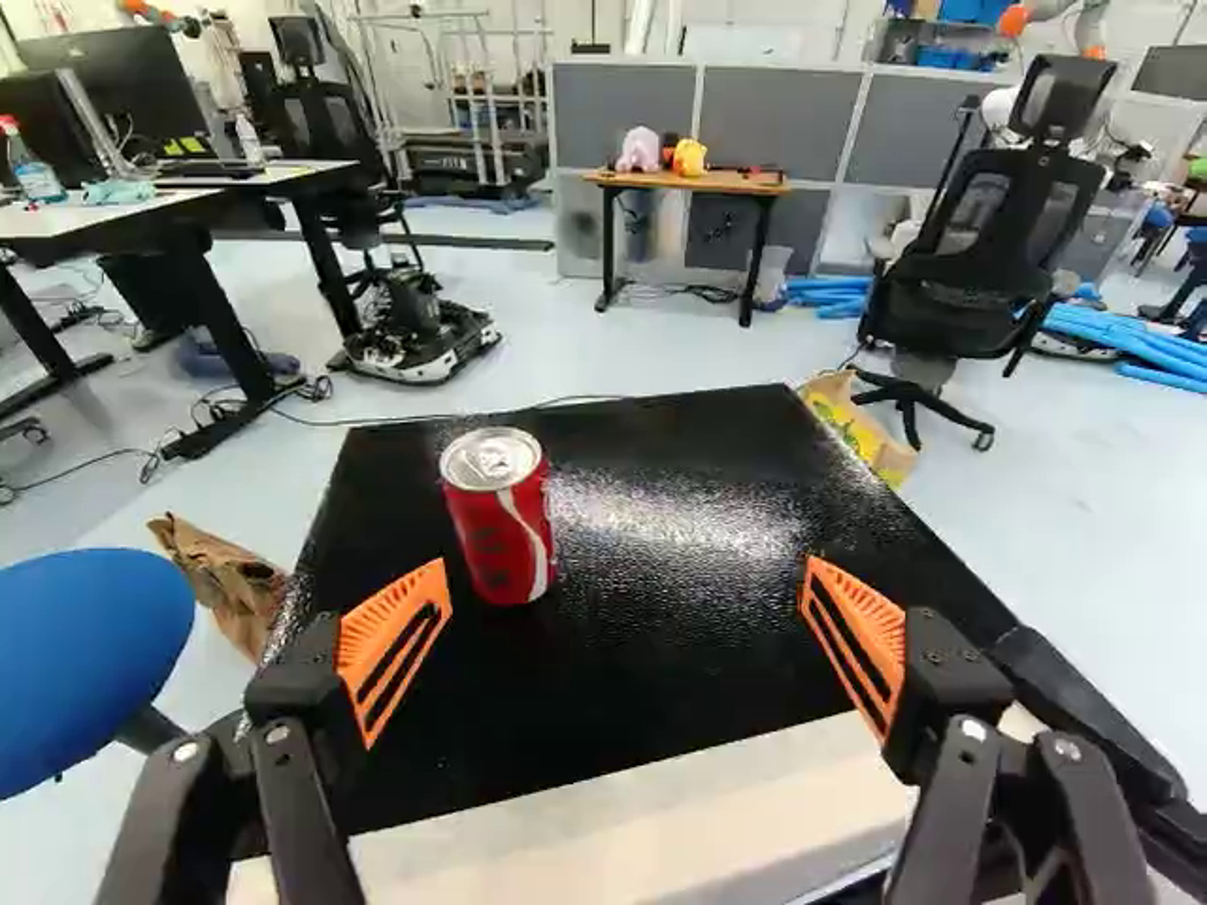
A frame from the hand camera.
<question>Does the brown bag located at (240, 585) come after or before the image centre in a left-to-right scan? Return JSON.</question>
<answer>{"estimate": "before"}</answer>
<question>To group a napkin with the brown bag located at (240, 585), which side of the photo, left or right, should it be placed on? Return JSON.</question>
<answer>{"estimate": "left"}</answer>
